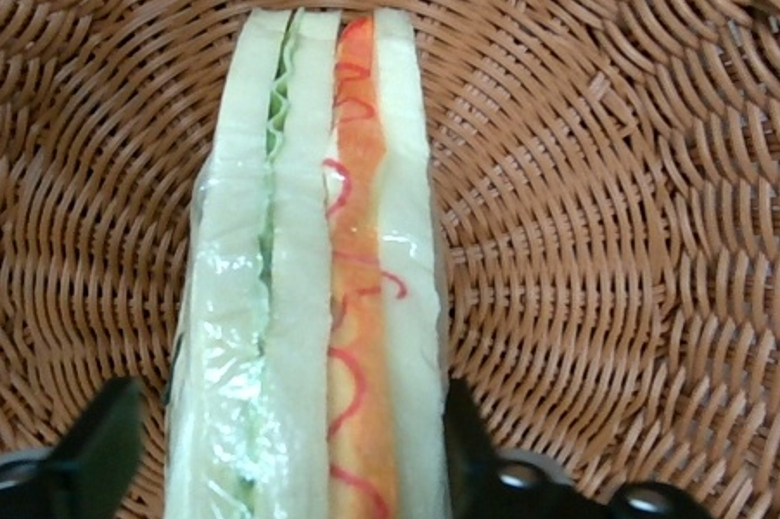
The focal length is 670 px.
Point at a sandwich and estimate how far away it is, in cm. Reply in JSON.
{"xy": [312, 334], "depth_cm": 12.9}
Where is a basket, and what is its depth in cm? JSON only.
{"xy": [614, 109], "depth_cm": 20.5}
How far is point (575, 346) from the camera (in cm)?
21.7
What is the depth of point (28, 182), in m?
0.21
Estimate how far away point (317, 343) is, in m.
0.13
